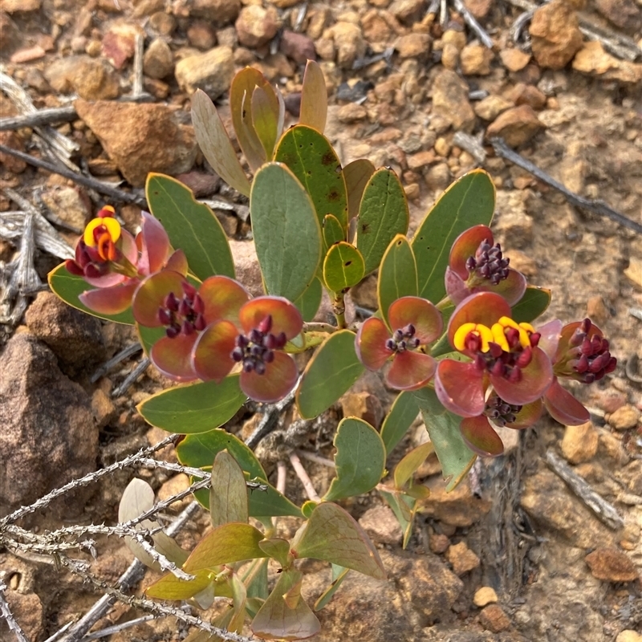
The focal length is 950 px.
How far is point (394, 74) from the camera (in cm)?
52.4
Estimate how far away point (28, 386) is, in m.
0.397
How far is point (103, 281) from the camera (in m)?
0.309
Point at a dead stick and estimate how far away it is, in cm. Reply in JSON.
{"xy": [584, 492], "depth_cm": 43.1}
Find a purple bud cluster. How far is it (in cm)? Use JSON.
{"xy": [590, 355], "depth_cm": 31.0}
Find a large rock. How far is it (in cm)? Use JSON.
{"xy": [140, 137], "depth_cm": 45.2}
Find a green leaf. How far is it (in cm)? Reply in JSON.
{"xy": [285, 232], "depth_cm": 32.0}
